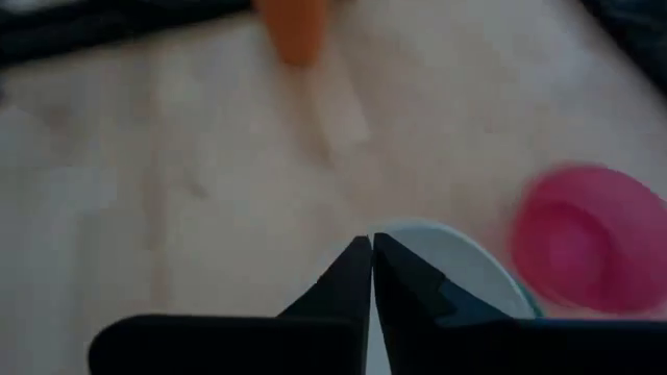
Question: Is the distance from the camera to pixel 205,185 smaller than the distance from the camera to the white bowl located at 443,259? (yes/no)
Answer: no

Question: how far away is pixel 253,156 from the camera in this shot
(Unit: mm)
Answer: Around 339 millimetres.

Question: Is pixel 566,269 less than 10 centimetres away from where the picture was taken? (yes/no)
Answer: no

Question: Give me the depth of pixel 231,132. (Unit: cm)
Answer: Estimated at 35.1 centimetres.

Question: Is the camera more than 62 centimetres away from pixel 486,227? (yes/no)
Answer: no

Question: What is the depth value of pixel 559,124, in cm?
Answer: The depth is 33.9 centimetres.

